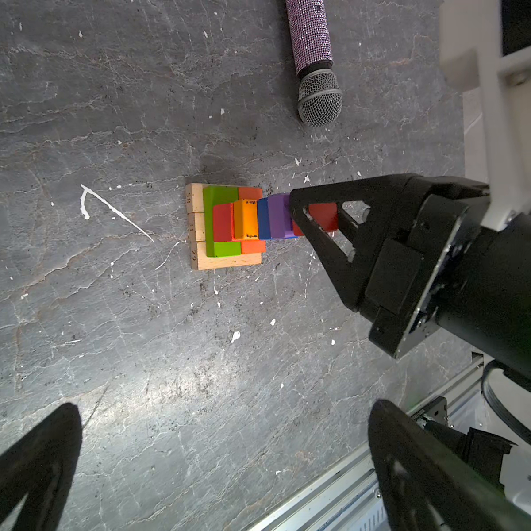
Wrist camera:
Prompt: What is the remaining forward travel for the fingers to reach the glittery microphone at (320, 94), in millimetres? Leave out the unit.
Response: 297

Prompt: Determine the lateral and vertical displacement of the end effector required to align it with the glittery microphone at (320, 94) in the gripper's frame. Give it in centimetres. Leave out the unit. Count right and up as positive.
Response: [10.6, 8.4]

